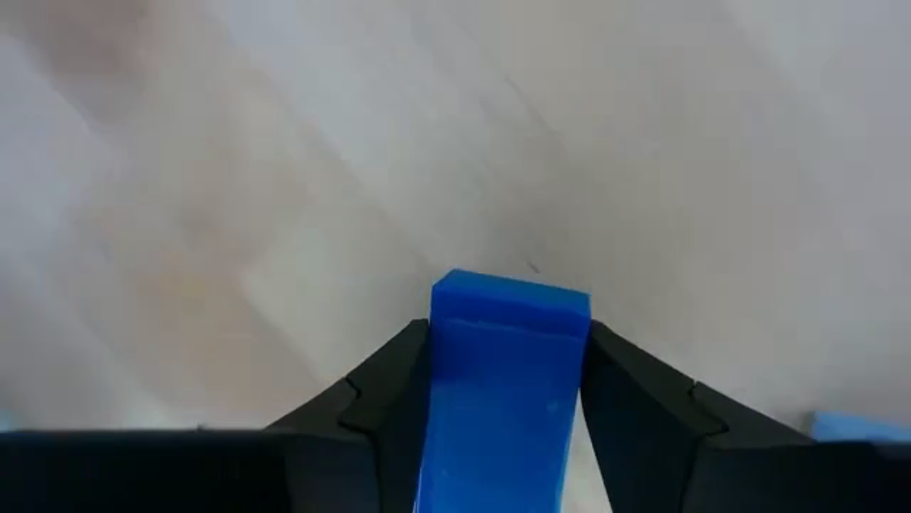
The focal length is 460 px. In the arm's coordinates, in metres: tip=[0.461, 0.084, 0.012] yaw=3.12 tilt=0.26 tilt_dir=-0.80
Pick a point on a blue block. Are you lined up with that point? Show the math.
Blue block: at (508, 372)
Spot straight below the gripper: (502, 341)
Gap right in the picture ≈ 0.002 m
Gap up in the picture ≈ -0.002 m
Picture right, in the arm's axes = (cos(yaw), sin(yaw)) = (cos(3.12), sin(3.12)) = (-1.000, 0.022)
Picture up, in the arm's axes = (-sin(yaw), cos(yaw)) = (-0.022, -1.000)
Move = gap right × picture right + gap up × picture up = 0.002 × (-1.000, 0.022) + (-0.002) × (-0.022, -1.000) = (-0.002, 0.002) m
Target = tip + move = (0.461, 0.084) + (-0.002, 0.002) = (0.459, 0.086) m
Distance to move = √((-0.002)² + 0.002²) = 0.003 m
Lined up (within 0.02 m)? 0.003 < 0.02, so yes
